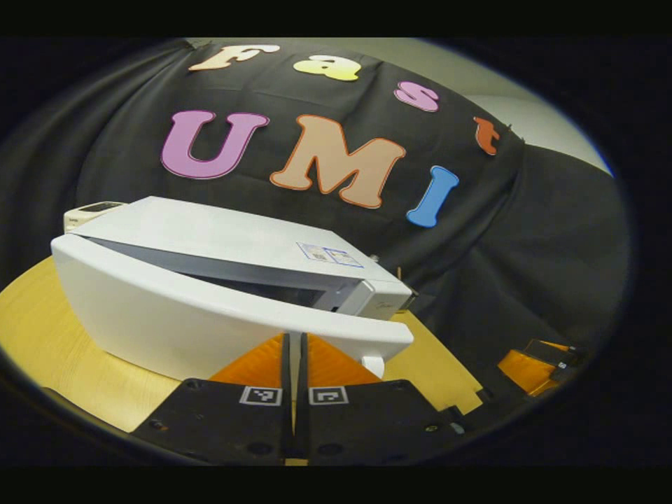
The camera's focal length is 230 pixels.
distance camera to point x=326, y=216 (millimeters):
691
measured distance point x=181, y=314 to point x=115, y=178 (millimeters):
734
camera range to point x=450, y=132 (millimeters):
609
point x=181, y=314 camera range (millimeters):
112
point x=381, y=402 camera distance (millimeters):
66
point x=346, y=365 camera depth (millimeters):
105
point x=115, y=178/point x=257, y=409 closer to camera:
point x=257, y=409
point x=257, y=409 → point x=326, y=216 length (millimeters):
661
